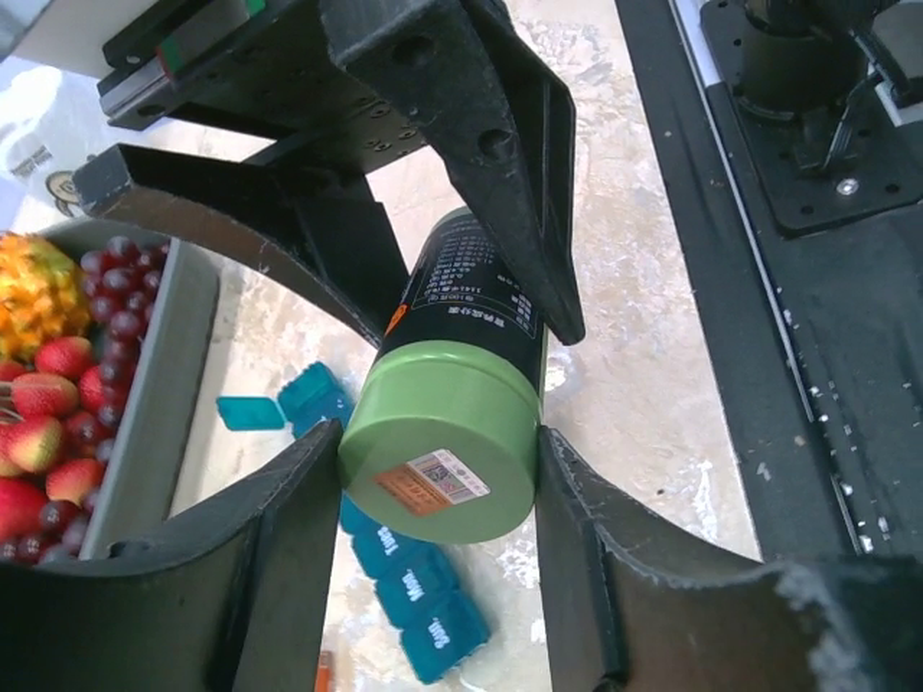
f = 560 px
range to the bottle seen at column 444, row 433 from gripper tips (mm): 26
